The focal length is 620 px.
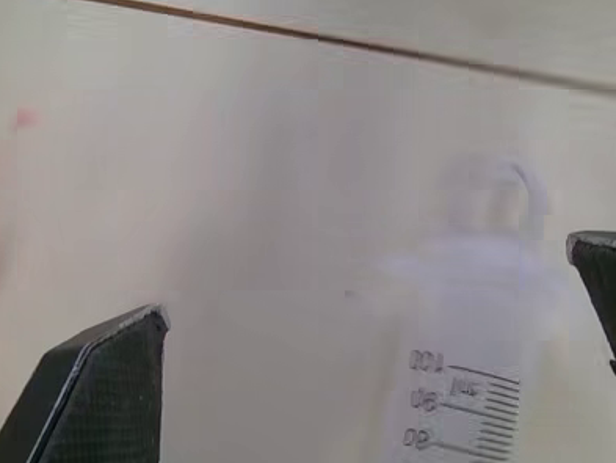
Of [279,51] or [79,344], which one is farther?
[279,51]

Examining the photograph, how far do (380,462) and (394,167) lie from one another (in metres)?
0.08

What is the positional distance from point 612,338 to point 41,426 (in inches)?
3.00

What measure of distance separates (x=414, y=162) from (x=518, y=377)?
6.9cm

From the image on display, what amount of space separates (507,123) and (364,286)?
6.8cm

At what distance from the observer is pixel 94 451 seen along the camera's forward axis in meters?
0.07

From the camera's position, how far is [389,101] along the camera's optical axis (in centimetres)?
19.4

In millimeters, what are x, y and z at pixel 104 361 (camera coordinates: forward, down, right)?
(78, 16, -26)

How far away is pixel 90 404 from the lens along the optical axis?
7.2 centimetres

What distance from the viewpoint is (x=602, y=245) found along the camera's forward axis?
0.286ft

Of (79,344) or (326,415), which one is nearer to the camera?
(79,344)

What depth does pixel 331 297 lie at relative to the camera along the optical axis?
17.0 cm

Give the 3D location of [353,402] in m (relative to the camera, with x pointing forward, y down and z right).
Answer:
(0.157, 0.044, 0.012)

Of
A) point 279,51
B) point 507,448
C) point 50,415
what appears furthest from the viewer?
point 279,51

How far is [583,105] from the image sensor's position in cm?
18.9

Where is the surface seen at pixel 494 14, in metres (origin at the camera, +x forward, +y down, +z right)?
(0.200, -0.069, 0.059)

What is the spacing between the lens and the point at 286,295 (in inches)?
6.79

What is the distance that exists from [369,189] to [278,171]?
0.092 feet

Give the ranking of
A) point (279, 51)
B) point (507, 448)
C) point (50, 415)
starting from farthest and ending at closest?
point (279, 51)
point (507, 448)
point (50, 415)

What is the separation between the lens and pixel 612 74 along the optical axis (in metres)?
0.19

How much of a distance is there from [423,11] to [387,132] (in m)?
0.04

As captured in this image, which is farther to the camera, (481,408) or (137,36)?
(137,36)

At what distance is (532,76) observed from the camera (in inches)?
7.60
